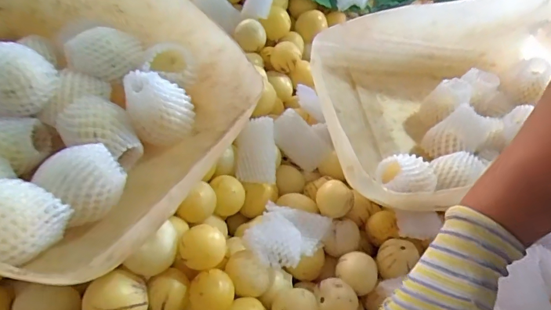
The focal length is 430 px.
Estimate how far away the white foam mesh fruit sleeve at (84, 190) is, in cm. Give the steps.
Edges: (54, 154), (104, 215)
Real size ≈ 6.8 cm
Size in the image = √((104 - 54)² + (215 - 154)²) = 79 px
Distance from the camera = focal length · real size / size in the image = 430 · 6.8 / 79 = 37.0 cm
